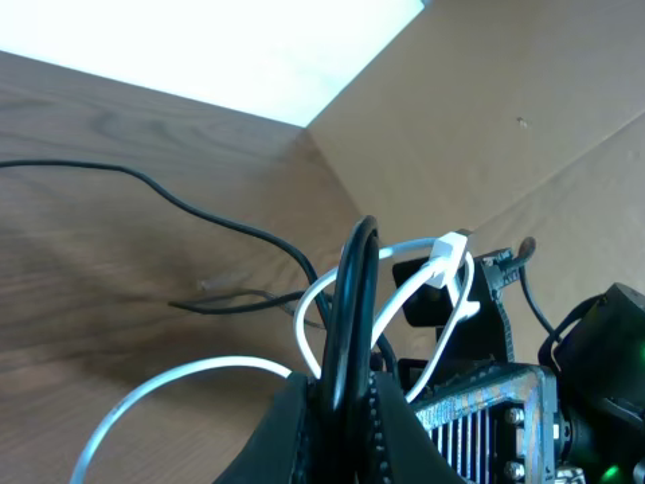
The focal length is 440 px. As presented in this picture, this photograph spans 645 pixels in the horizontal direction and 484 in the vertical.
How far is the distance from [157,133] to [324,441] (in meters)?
0.579

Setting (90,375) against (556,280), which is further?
(556,280)

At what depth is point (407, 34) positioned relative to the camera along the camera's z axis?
33.83 inches

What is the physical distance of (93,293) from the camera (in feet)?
1.229

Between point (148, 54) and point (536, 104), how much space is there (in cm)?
64.2

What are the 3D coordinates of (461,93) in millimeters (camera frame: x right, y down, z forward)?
(267, -285, 825)

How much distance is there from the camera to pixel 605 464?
238 mm

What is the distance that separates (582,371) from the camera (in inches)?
9.47

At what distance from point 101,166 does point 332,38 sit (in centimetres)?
48.4

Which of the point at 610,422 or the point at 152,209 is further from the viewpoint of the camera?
the point at 152,209

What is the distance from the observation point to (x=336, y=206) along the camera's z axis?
881 millimetres

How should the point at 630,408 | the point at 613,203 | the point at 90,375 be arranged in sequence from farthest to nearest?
the point at 613,203 → the point at 90,375 → the point at 630,408

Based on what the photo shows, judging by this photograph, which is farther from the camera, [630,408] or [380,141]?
[380,141]

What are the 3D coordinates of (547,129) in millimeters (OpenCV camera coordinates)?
(405, -202, 765)

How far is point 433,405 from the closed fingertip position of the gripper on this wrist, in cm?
8.6

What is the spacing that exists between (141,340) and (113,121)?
284 millimetres

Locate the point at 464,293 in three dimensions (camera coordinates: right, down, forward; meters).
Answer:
(0.076, 0.028, 0.230)

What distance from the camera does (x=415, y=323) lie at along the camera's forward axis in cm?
26.1

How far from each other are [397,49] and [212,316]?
678 mm

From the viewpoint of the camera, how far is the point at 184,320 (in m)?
0.430

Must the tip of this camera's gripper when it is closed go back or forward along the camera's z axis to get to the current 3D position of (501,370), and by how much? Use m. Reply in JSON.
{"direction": "forward", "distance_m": 0.089}

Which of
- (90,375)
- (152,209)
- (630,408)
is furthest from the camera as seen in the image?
(152,209)

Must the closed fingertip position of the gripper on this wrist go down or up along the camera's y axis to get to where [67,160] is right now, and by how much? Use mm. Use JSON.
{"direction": "up", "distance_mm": 114}

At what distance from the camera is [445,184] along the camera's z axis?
2.838 feet

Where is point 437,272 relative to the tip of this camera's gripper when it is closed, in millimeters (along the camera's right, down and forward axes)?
(57, -18, 130)

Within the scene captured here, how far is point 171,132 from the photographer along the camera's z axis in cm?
60.1

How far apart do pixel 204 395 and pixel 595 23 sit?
81.9 centimetres
